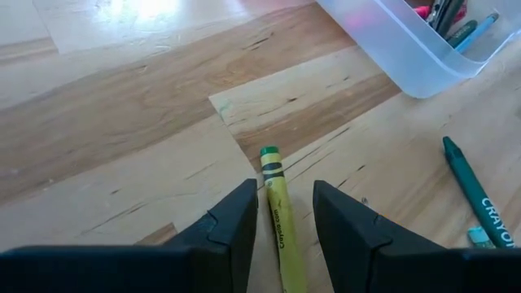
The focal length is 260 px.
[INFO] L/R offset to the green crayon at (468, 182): 9.0 centimeters right
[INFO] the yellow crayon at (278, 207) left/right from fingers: 0.4 centimeters left
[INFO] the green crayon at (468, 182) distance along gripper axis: 1.8 centimeters
